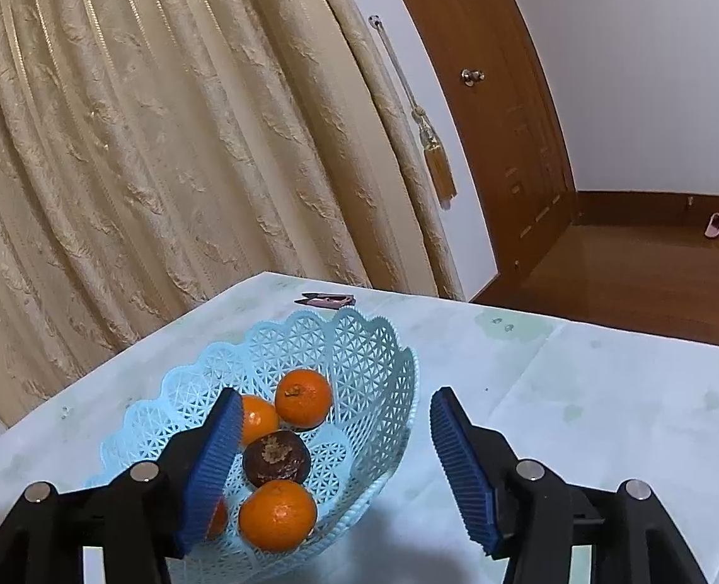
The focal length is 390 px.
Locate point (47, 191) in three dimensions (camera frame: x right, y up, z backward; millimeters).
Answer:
(-531, 178, -490)

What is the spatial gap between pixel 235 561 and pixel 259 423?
9.1 cm

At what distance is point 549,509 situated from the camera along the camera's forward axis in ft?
0.20

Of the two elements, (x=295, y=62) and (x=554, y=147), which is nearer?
(x=295, y=62)

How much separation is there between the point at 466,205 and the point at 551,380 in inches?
50.17

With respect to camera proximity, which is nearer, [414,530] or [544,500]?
[544,500]

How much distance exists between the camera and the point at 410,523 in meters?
0.16

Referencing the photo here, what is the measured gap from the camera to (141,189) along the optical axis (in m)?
0.61

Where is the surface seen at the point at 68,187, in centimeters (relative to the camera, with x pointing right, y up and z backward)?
(-58.0, 21.6, -59.7)

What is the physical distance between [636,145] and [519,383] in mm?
2163

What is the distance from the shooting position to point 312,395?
0.23 m

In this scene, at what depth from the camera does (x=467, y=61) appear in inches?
53.17

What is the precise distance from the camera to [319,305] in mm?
423

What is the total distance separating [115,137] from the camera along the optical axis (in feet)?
1.83

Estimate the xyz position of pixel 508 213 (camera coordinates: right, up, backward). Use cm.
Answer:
(65.5, 34.1, -158.6)

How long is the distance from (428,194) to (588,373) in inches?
33.60

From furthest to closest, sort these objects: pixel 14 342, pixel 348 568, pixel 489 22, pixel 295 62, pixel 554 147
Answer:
pixel 554 147
pixel 489 22
pixel 295 62
pixel 14 342
pixel 348 568

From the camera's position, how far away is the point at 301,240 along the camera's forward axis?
2.904 ft

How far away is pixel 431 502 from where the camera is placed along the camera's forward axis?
0.17 meters

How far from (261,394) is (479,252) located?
132.7 cm

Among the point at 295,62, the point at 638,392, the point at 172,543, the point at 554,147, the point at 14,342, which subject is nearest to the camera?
the point at 172,543

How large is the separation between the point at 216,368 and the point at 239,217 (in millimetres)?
602

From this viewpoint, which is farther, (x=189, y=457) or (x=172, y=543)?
(x=189, y=457)
